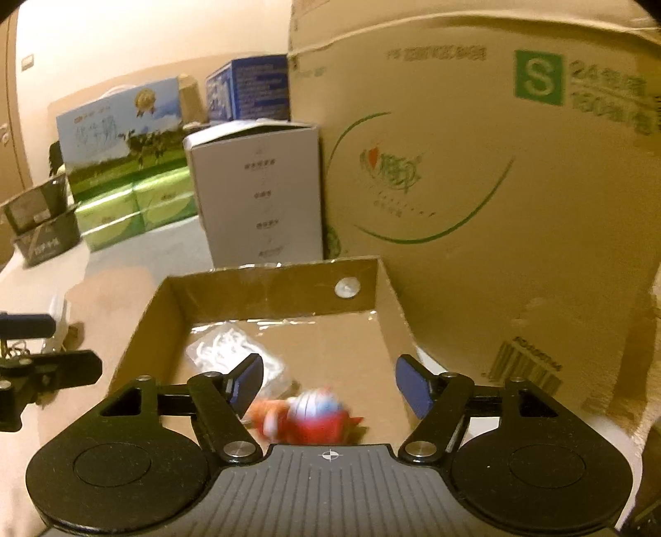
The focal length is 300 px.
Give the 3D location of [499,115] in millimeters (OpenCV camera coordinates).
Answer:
(93, -94, 131)

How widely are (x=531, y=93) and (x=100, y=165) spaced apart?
67.2 centimetres

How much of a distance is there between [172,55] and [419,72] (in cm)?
174.4

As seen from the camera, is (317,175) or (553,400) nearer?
(553,400)

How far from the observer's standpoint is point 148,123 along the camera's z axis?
470mm

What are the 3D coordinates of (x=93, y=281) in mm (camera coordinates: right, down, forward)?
(-379, -8, 392)

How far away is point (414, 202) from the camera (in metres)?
0.218

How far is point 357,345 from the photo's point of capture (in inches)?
11.01

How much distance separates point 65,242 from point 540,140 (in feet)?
2.582

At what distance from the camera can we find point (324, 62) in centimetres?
24.3

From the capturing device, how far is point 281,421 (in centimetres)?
17.9

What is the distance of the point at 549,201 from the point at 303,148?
9.38 inches

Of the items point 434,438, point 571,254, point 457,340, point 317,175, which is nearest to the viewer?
point 434,438

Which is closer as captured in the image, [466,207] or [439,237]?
[466,207]

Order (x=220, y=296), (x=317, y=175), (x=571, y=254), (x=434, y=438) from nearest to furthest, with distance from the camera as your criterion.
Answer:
(x=434, y=438) < (x=571, y=254) < (x=220, y=296) < (x=317, y=175)

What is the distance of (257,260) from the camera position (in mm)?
336

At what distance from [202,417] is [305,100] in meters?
0.333

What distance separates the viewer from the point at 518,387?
0.077 metres

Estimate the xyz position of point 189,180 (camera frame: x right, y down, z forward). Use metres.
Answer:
(-0.268, -0.203, 0.527)

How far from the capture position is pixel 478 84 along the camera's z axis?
0.434 feet

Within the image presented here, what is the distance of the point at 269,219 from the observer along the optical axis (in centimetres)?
31.7

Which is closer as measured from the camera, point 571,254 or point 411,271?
point 571,254

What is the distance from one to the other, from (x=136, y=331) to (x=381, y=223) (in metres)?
0.225
